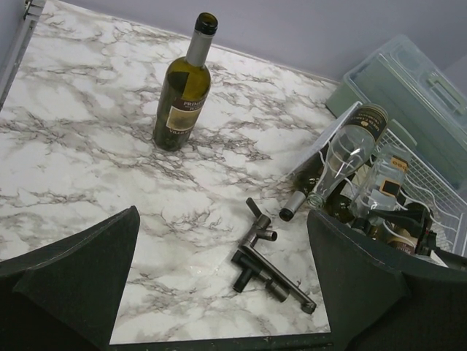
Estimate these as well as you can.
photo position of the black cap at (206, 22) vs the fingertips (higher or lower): higher
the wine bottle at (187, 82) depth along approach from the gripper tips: 31.7 cm
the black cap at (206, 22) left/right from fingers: left 3.0 cm
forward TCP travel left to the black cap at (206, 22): 30.8 cm
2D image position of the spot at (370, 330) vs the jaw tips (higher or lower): lower
